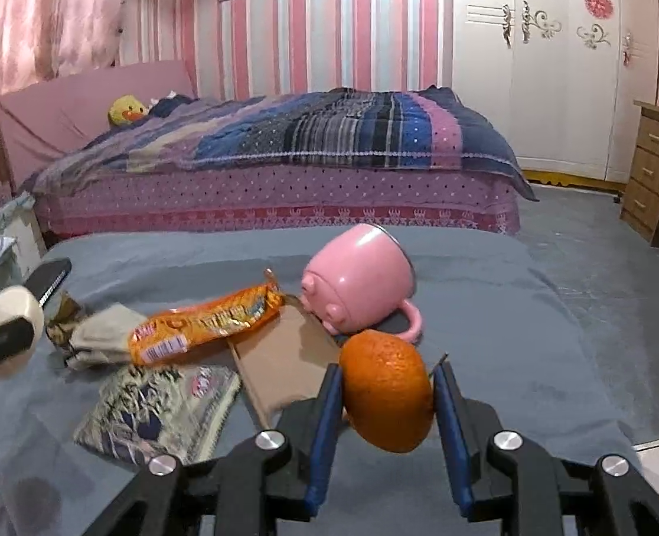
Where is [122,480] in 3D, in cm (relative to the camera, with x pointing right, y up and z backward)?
(-14.5, -13.6, -18.3)

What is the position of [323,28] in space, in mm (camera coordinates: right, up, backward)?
(-120, 1927, -2482)

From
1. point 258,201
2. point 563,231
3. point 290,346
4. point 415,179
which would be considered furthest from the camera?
point 563,231

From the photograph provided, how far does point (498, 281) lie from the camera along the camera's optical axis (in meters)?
0.33

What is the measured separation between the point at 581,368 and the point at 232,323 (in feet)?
0.93

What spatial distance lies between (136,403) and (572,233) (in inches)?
73.87

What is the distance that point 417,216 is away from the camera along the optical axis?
104.0 cm

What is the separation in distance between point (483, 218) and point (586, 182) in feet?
5.89

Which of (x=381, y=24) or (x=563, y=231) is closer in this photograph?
(x=563, y=231)

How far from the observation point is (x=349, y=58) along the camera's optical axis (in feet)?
8.46

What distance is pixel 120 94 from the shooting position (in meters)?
2.03

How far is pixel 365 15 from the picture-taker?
7.762 feet

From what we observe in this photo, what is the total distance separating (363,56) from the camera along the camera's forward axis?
2.55m

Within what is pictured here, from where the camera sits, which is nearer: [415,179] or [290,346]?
[290,346]

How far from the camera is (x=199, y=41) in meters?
2.66

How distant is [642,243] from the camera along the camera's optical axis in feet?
4.51

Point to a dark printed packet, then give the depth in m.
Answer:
(162, 410), 0.232 m

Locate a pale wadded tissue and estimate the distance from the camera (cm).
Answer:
[100, 342], 27.6 cm

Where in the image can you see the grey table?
(504, 304)

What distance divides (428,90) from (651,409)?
2465 mm
